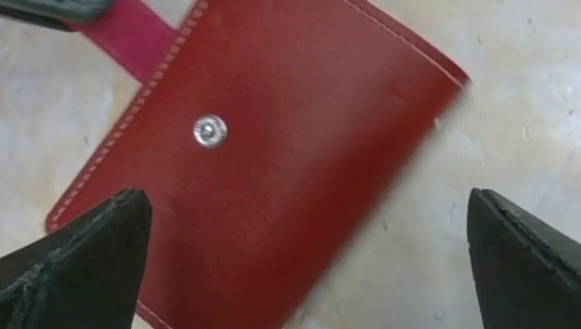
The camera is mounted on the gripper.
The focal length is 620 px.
The distance from the camera to the point at x=195, y=325 is 170 mm.
As the crow flies, the point at x=421, y=233 to the point at x=176, y=150 is 72 mm.
The point at x=202, y=106 is at a depth of 172 mm.
The point at x=176, y=150 is at a depth of 173 mm.
Relative to the camera, the point at x=333, y=5 sits at a depth of 165 mm.
